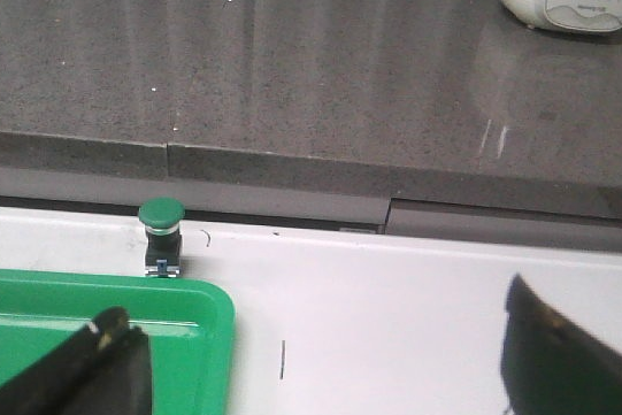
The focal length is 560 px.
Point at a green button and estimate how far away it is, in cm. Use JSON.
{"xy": [161, 213], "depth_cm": 48.4}
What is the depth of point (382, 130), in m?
0.604
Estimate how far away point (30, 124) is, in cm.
53.8
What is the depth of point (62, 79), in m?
0.613
